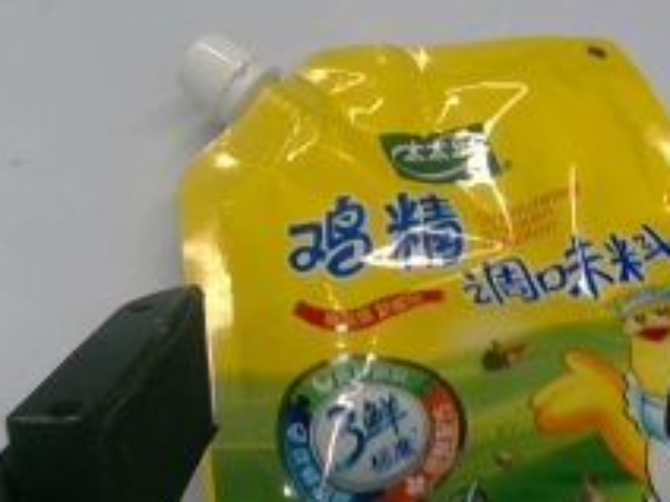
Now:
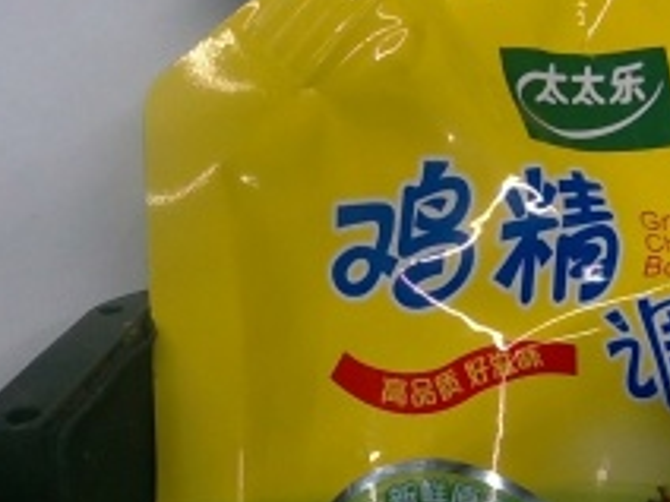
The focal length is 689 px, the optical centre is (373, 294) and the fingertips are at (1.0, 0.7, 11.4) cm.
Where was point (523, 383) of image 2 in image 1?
[411, 310]
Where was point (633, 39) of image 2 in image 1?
[462, 121]
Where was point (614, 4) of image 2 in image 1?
[449, 105]
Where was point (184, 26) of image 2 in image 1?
[192, 148]
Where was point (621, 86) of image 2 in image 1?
[458, 148]
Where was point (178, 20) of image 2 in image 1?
[189, 146]
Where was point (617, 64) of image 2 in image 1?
[453, 135]
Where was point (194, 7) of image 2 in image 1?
[197, 138]
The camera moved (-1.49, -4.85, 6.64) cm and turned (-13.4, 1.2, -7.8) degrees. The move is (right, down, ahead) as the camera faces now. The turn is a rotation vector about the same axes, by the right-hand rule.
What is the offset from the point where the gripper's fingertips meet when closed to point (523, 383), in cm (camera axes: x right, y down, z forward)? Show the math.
In image 1: (411, 310)
Lens distortion: small
With the camera's turn undone = (411, 310) rotated by (13.4, -1.2, 7.8) degrees = (406, 151)
Disparity in y = 151 - 383 = -232 px
Pixels from centre = 151 - 294 = -143 px
Depth = (focal length · move down - pixels from centre · move ahead) / disparity = (689 · (-4.85) - (-143) · 6.64) / (-232) = (-3341.65 - (-949.52)) / (-232) = -2392.13 / (-232) = 10.3 cm
Right of the camera = (x - centre x) · depth / focal length = (523 - 373) · 10.3 / 689 = 2.2 cm
Down from the camera = (y - centre y) · depth / focal length = (383 - 294) · 10.3 / 689 = 1.3 cm
Offset = (right, down, depth) - fingertips = (2.2, 1.3, 10.3) - (1.0, 0.7, 11.4) = (1.2, 0.6, -1.1) cm
Between the fingers? yes
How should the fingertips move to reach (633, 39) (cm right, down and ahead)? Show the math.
In image 1: (462, 121)
Lens distortion: small
With the camera's turn undone = (462, 121) rotated by (13.4, -1.2, 7.8) degrees = (491, -49)
Disparity in x = 491 - 633 = -142 px
Pixels from centre = 491 - 373 = 118 px
Depth = (focal length · move right - pixels from centre · move ahead) / disparity = (689 · (-1.49) - 118 · 6.64) / (-142) = (-1026.61 - 783.52) / (-142) = -1810.13 / (-142) = 12.7 cm
Right of the camera = (x - centre x) · depth / focal length = (633 - 373) · 12.7 / 689 = 4.8 cm
Down from the camera = (y - centre y) · depth / focal length = (39 - 294) · 12.7 / 689 = -4.7 cm
Offset = (right, down, depth) - fingertips = (4.8, -4.7, 12.7) - (1.0, 0.7, 11.4) = (3.8, -5.4, 1.3) cm
Between the fingers? no
